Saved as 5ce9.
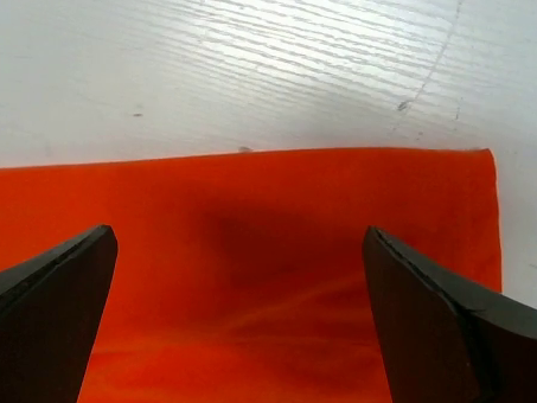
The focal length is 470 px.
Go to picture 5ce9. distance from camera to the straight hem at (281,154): 0.213 m
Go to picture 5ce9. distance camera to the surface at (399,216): 0.211 m
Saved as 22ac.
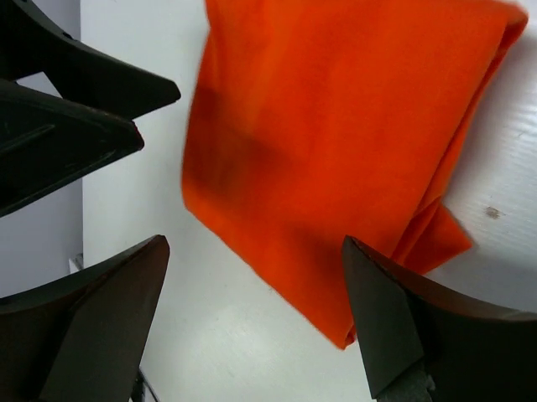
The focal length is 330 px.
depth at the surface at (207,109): 0.266 m
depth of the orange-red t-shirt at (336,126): 0.186 m
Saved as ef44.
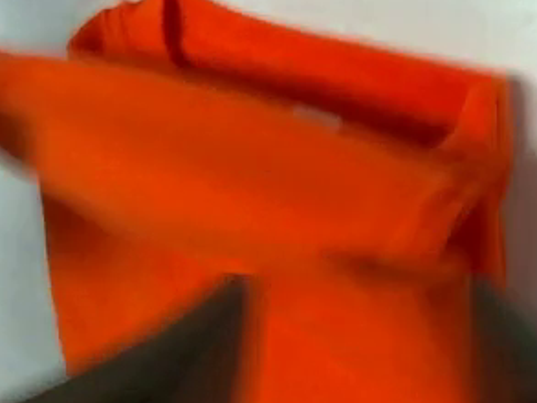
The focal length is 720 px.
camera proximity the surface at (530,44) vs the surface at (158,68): the surface at (530,44)
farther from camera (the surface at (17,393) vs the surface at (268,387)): the surface at (17,393)
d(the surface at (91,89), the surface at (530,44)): 0.137 m
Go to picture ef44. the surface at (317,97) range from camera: 0.259 m
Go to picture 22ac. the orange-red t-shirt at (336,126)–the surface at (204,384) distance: 0.374 m
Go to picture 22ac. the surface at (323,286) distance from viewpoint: 0.219 m
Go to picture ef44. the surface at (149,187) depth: 0.220 m
